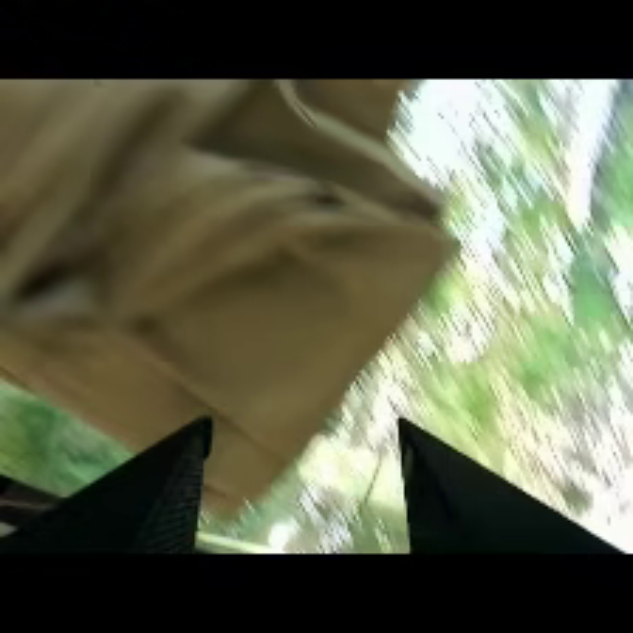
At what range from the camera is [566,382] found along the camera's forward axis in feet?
1.261

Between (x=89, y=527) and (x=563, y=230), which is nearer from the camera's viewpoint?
(x=89, y=527)

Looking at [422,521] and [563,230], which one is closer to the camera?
[422,521]

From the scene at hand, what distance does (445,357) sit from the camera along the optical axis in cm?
39.7

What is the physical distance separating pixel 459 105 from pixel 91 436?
32.5cm

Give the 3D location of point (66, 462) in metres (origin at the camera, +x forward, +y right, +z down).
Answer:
(0.477, -0.154, 0.081)

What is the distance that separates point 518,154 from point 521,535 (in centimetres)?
31.4

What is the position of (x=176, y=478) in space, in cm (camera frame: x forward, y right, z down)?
(13.3, -2.0, 2.6)

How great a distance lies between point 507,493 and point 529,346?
285 mm

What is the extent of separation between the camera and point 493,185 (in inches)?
14.70

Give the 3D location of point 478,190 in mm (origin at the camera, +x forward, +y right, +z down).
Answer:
(375, 117, -93)

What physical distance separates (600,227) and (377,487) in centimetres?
20.4

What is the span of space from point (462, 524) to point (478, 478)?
1.2cm

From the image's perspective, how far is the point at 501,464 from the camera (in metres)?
0.402

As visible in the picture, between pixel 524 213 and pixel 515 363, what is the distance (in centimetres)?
8.8

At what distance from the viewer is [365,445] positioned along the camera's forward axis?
41.8 centimetres

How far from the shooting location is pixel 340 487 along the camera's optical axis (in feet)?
1.402

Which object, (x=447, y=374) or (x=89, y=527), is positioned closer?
(x=89, y=527)

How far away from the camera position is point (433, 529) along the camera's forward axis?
5.40 inches

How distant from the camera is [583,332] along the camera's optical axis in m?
0.377

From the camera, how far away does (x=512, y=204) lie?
0.373 meters
